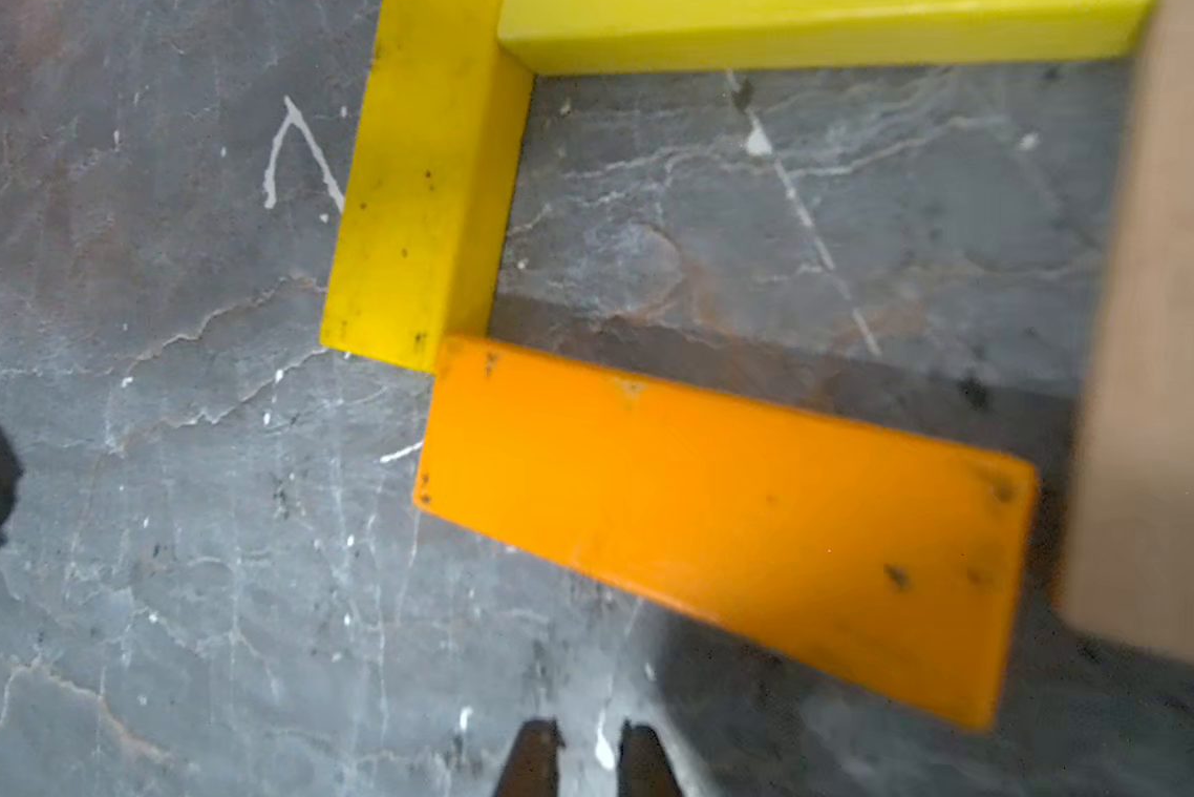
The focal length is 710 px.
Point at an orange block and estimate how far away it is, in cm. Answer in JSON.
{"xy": [837, 538], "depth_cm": 8.5}
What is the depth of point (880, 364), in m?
0.097
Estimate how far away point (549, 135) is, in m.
0.128
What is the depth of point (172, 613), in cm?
17.0
